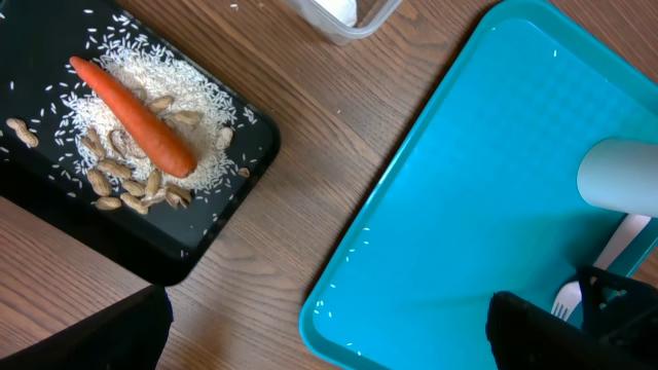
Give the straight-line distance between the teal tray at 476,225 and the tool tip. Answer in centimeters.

30.1 centimetres

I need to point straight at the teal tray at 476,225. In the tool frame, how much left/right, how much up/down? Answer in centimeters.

right by 15.5 centimetres; down by 12.1 centimetres

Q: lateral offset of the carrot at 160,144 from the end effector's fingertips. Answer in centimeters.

left by 14.1 centimetres

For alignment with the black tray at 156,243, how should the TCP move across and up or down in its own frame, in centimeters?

left by 17.2 centimetres; down by 12.3 centimetres

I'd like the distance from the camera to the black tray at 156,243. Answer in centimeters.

32.8 centimetres

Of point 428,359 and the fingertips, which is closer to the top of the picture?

the fingertips

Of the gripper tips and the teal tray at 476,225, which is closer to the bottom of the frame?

the gripper tips

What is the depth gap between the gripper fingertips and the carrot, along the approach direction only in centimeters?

19.3 centimetres

